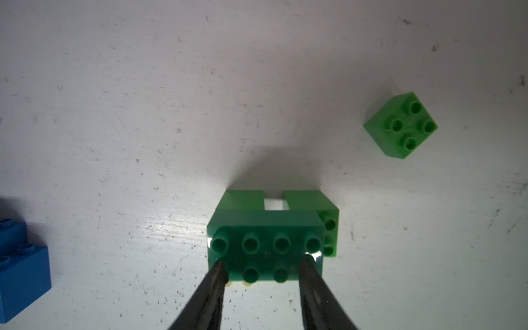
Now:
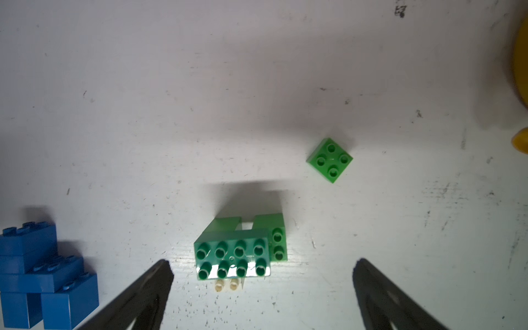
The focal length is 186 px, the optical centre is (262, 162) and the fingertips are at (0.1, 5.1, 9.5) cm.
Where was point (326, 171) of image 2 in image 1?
[397, 141]
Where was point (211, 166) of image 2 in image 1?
[229, 113]
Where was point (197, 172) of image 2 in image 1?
[207, 120]
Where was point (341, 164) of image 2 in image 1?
[422, 132]
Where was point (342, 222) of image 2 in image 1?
[394, 211]
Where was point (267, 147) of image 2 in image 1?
[313, 97]
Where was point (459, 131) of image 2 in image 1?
out of view
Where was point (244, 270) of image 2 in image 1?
[286, 272]
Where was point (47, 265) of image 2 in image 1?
out of view
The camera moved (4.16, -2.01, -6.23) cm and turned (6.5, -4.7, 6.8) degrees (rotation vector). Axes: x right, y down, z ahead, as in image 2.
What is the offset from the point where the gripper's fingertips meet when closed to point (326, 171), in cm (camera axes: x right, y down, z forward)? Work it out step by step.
Same point in image 1: (397, 141)
Lens distortion: small
With the camera's turn undone = (397, 141) rotated by (-6.5, 4.7, -6.8) degrees = (418, 144)
Disparity in x = 418 − 326 = 92 px
Pixels from centre = 418 − 262 = 156 px
Depth = (focal length × move right − pixels from centre × move ahead) / disparity = (186 × 4.16 − 156 × (-6.23)) / 92 = (773.76 − (-971.88)) / 92 = 1745.64 / 92 = 19.0 cm
Right of the camera = (x − centre x) × depth / focal length = (326 − 262) × 19.0 / 186 = 6.5 cm
Down from the camera = (y − centre y) × depth / focal length = (171 − 162) × 19.0 / 186 = 0.9 cm
Offset = (right, down, depth) − fingertips = (6.5, 0.9, 19.0) − (0.1, 5.1, 9.5) = (6.4, -4.2, 9.5) cm
Between the fingers? no
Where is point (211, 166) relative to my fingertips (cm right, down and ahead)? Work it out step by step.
Same point in image 1: (229, 113)
Lens distortion: small
With the camera's turn undone = (229, 113) rotated by (-6.5, 4.7, -6.8) degrees = (241, 139)
Disparity in x = 241 − 211 = 30 px
Pixels from centre = 241 − 262 = -21 px
Depth = (focal length × move right − pixels from centre × move ahead) / disparity = (186 × 4.16 − (-21) × (-6.23)) / 30 = (773.76 − 130.83) / 30 = 642.93 / 30 = 21.4 cm
Right of the camera = (x − centre x) × depth / focal length = (211 − 262) × 21.4 / 186 = -5.9 cm
Down from the camera = (y − centre y) × depth / focal length = (166 − 162) × 21.4 / 186 = 0.5 cm
Offset = (right, down, depth) − fingertips = (-5.9, 0.5, 21.4) − (0.1, 5.1, 9.5) = (-6.0, -4.6, 11.9) cm
Between the fingers? no
